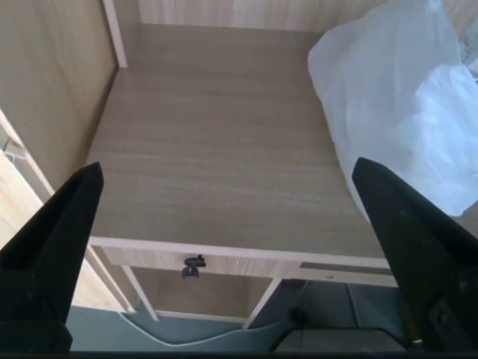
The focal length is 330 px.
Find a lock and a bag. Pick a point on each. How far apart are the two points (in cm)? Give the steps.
Lock: at (194, 263), depth ~ 44.8 cm
Bag: at (411, 120), depth ~ 30.8 cm
Gap in the image plane ~ 26.5 cm
Depth gap = 44.8 - 30.8 = 14.0 cm
Total distance = sqrt(gap in the image plane**2 + depth gap**2) = sqrt(26.5**2 + 14.0**2) = 30.0 cm
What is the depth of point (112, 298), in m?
0.854
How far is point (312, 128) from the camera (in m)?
0.517
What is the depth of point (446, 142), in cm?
30.3
